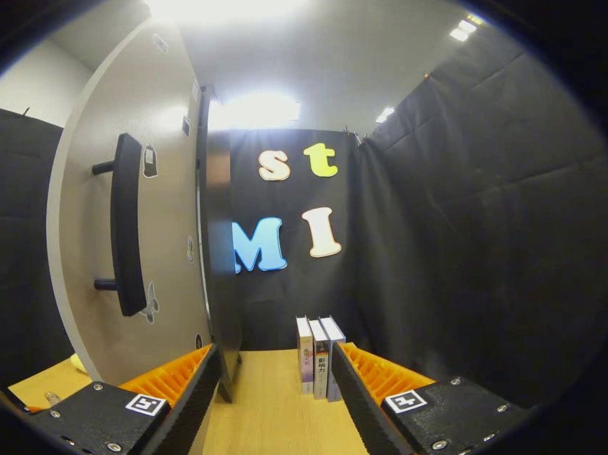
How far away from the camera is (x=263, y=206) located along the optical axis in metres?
1.314

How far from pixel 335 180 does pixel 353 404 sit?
4.781 feet

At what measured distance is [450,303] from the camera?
74.6 centimetres

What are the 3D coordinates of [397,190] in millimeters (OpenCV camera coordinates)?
(504, -228, 1162)

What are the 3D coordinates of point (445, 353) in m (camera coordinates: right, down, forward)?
(0.612, 0.564, 0.694)

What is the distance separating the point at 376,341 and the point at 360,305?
26.0 centimetres

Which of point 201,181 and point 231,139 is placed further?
point 231,139

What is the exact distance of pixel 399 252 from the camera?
1.125 meters

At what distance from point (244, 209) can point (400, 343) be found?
1.186 m

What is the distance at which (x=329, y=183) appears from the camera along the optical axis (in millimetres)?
1445

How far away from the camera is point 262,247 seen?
1248 mm

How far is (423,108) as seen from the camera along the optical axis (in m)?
0.806

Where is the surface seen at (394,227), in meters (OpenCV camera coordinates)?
(0.494, -0.008, 1.195)

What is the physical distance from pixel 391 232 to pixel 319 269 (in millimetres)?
462

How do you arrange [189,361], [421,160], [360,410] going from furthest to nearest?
1. [421,160]
2. [189,361]
3. [360,410]

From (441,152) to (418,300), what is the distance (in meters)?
0.730

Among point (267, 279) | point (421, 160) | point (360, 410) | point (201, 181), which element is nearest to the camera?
point (360, 410)

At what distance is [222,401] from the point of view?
484 millimetres

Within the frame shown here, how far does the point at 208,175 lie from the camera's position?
0.484 metres

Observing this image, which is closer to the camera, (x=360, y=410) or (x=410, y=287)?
(x=360, y=410)

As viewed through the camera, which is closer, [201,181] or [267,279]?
[201,181]

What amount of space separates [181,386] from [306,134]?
170.2cm

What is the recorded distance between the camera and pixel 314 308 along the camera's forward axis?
3.908ft
